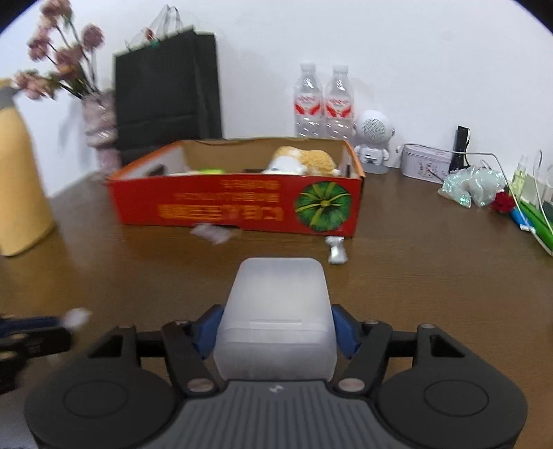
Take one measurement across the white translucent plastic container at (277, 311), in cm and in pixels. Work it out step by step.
Actual span ≈ 4.8 cm
Opposite edges: (222, 318), (333, 318)
Apparent span = 333 - 222 = 111 px
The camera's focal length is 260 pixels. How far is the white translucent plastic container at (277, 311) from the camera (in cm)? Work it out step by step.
Distance from the camera = focal length * actual span / apparent span = 260 * 4.8 / 111 = 11.2 cm
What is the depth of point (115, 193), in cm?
28.6
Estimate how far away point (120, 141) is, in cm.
49.8
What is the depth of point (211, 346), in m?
0.098
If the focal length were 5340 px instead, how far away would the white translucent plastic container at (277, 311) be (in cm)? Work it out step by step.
Distance from the camera = focal length * actual span / apparent span = 5340 * 4.8 / 111 = 230.9 cm
